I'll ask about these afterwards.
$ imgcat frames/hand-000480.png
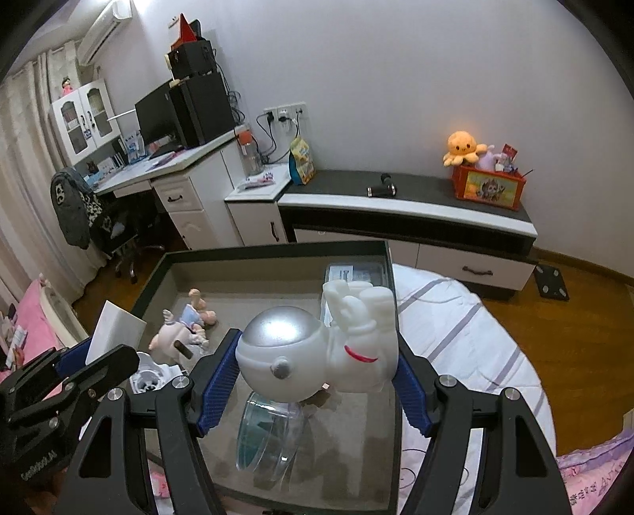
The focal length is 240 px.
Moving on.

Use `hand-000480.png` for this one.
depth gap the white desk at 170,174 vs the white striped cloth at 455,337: 73.9 centimeters
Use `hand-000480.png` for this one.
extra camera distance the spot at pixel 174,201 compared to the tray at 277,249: 75.5 centimeters
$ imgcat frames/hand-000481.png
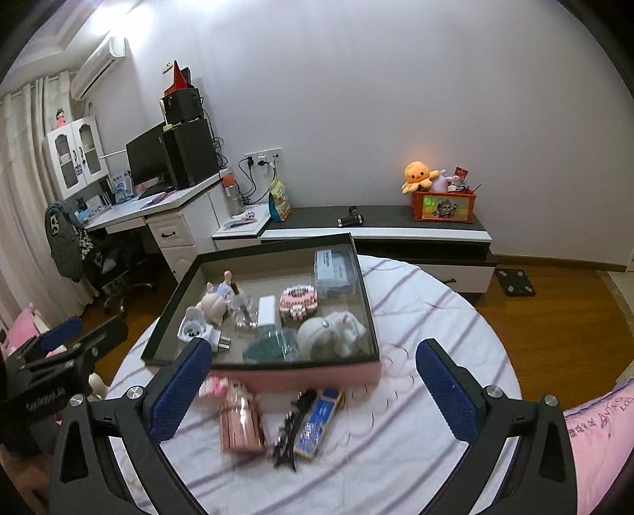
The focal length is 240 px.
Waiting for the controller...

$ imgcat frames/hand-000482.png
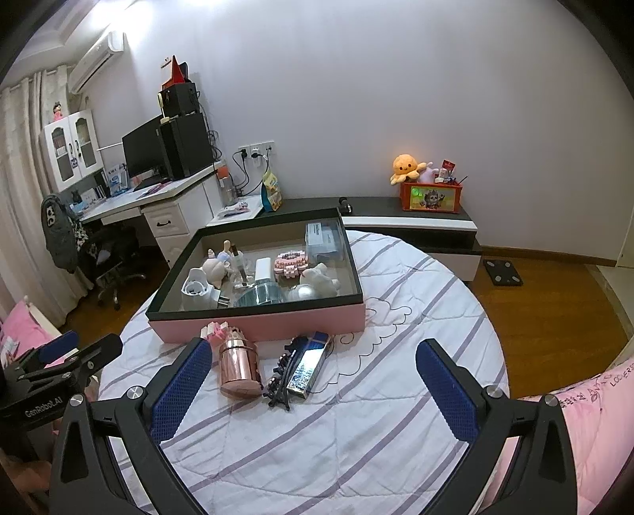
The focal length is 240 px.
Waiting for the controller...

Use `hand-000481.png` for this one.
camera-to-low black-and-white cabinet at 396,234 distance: 107.1 centimeters
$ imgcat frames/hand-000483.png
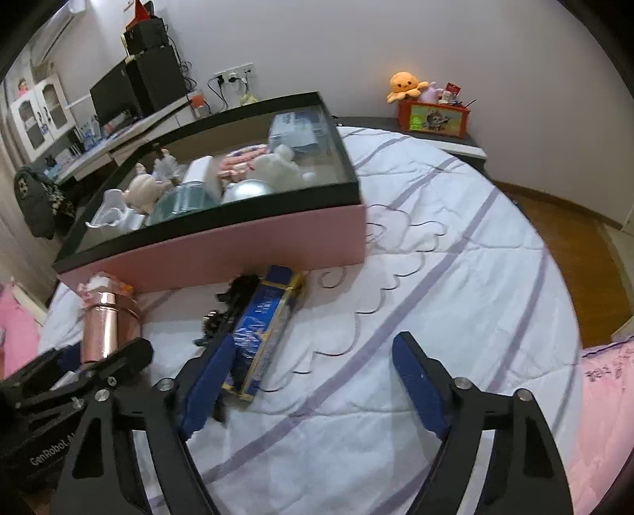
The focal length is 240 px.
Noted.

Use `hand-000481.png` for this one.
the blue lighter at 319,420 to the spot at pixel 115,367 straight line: 165.3 centimeters
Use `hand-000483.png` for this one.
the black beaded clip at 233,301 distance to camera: 14.0 centimeters
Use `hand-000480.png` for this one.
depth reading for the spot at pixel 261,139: 123.3 centimeters
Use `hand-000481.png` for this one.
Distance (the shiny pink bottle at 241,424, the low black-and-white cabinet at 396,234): 104.1 centimeters
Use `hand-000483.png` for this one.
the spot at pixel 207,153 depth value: 29.3 centimeters
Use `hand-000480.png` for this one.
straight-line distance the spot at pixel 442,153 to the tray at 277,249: 111.6 centimeters
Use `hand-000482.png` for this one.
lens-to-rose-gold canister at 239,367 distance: 21.8 centimeters
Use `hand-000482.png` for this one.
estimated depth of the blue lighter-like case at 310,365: 24.2 centimeters
